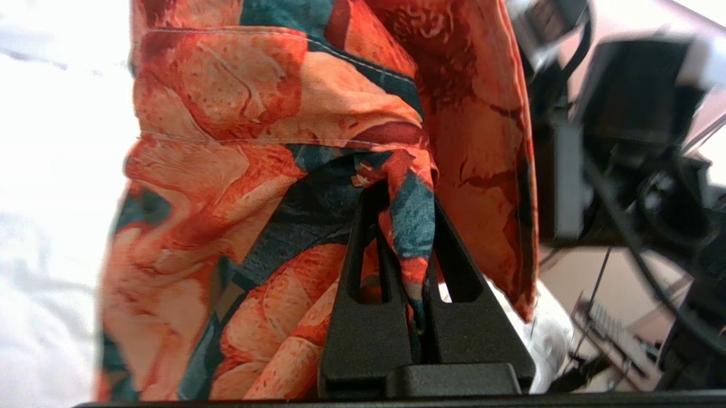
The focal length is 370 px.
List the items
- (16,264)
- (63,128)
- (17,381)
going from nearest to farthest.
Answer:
1. (17,381)
2. (16,264)
3. (63,128)

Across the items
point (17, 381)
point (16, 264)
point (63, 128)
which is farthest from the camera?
point (63, 128)

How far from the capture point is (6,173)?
19.05 inches

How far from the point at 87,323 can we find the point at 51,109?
1.405ft

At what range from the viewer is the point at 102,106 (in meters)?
0.710

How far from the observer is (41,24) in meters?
0.647

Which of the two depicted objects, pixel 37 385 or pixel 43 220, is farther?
pixel 43 220

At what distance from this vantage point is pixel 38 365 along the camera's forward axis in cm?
35.3

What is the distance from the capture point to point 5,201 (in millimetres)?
454

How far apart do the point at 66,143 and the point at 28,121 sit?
0.057 meters

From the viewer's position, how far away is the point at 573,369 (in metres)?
1.262

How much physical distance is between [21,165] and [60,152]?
0.066m

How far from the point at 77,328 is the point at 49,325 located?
25mm

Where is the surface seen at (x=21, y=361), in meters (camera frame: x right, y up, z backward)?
(-0.327, -0.147, -0.347)

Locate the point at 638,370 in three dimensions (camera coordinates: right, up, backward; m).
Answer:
(0.820, -0.486, -1.079)

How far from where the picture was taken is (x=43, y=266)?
42.8cm

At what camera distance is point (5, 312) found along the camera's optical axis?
0.371m

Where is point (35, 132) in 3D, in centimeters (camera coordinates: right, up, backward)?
(-51.2, 11.7, -56.5)

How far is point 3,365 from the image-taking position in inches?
13.25

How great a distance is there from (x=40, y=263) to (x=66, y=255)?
0.096ft

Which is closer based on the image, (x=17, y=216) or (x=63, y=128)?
(x=17, y=216)

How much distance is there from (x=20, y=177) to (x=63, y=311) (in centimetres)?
22.2

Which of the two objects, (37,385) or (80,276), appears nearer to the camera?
(37,385)
